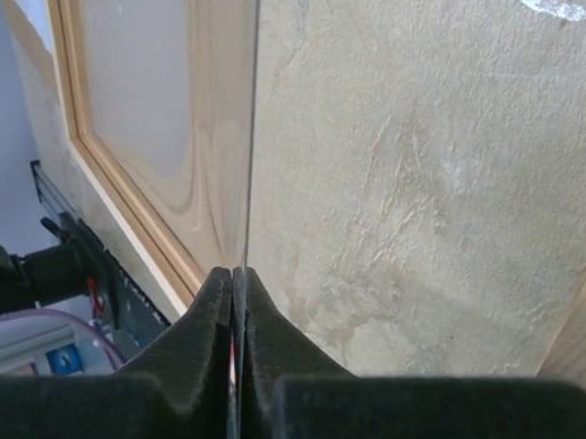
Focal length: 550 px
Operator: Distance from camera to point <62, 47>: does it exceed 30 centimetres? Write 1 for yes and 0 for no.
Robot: 1
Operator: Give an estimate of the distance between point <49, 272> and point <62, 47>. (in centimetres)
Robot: 26 centimetres.
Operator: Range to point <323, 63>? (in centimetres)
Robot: 18 centimetres.
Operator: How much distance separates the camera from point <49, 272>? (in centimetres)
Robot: 57 centimetres.
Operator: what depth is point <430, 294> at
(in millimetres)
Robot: 171 millimetres.
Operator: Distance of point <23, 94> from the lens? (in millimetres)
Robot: 731 millimetres.
